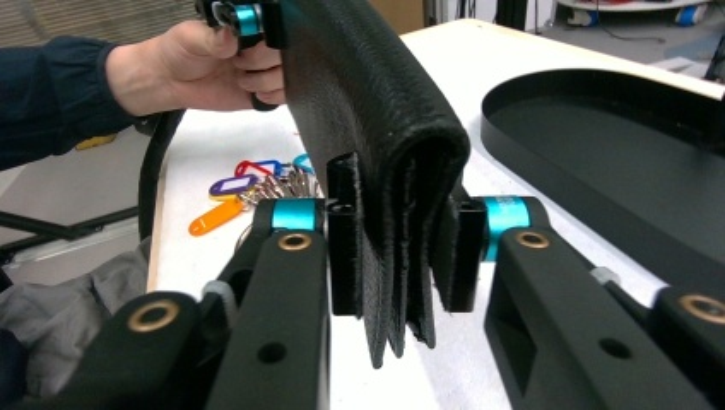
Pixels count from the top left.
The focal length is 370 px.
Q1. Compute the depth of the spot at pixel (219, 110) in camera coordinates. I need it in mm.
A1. approximately 336mm

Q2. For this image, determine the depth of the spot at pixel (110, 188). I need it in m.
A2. approximately 1.715m

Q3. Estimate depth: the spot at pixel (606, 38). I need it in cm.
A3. approximately 242.0cm

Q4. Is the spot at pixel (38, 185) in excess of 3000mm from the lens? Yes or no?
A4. no

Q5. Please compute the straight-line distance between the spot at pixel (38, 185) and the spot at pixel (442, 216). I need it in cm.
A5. approximately 240.2cm

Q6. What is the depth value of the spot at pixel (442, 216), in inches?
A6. approximately 3.5in

